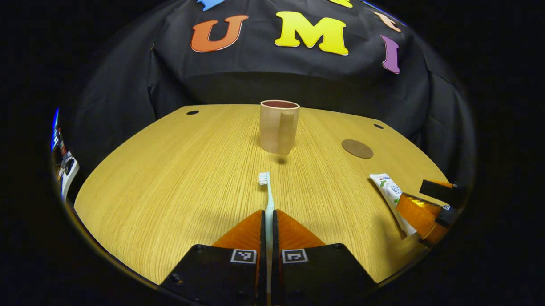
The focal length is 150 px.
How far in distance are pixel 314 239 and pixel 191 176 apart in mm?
202

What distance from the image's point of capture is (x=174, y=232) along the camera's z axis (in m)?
0.117

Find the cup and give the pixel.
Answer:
(279, 133)

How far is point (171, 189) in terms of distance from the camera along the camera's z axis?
0.564 feet

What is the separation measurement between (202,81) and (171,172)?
524 mm

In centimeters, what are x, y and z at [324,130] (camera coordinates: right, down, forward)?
(14.7, -7.2, 38.3)

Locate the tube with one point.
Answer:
[389, 190]

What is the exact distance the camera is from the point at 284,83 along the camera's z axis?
52.9cm

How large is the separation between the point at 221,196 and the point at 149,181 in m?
0.147

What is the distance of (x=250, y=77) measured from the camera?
50.9 cm

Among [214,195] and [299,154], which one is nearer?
[214,195]

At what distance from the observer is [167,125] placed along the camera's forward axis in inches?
14.57

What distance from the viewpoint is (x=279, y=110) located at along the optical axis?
0.704 ft

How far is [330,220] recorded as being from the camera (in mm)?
154

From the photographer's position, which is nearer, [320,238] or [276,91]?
[320,238]

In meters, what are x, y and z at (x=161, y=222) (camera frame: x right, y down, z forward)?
(-0.146, 0.104, 0.121)

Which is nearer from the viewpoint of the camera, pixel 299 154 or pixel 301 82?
pixel 299 154

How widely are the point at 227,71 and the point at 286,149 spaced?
509mm

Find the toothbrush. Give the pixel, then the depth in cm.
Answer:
(270, 204), 15.5 cm

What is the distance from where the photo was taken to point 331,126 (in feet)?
1.359
